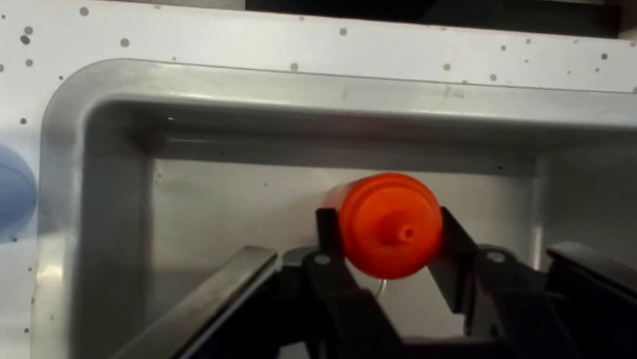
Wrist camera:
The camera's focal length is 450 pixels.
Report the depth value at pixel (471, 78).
17.2 centimetres
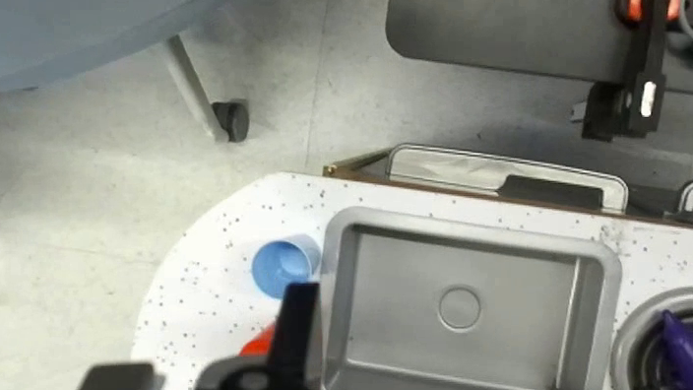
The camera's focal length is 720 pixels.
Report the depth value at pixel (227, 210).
65.6 centimetres
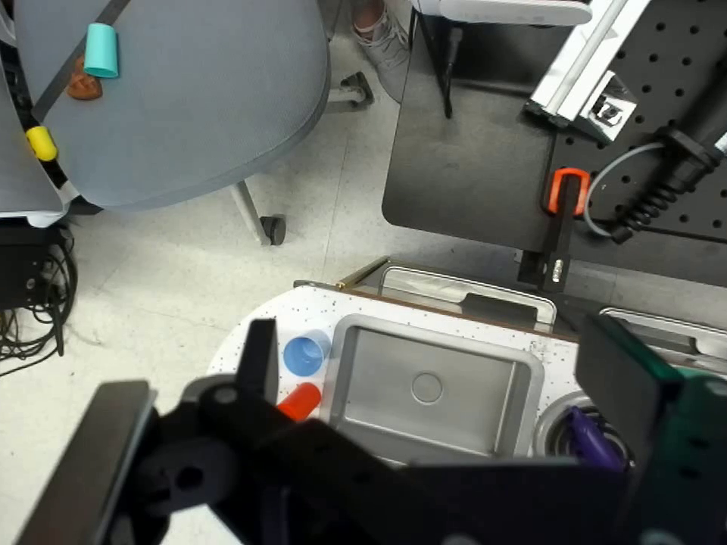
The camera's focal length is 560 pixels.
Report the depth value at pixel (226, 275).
131.4 centimetres
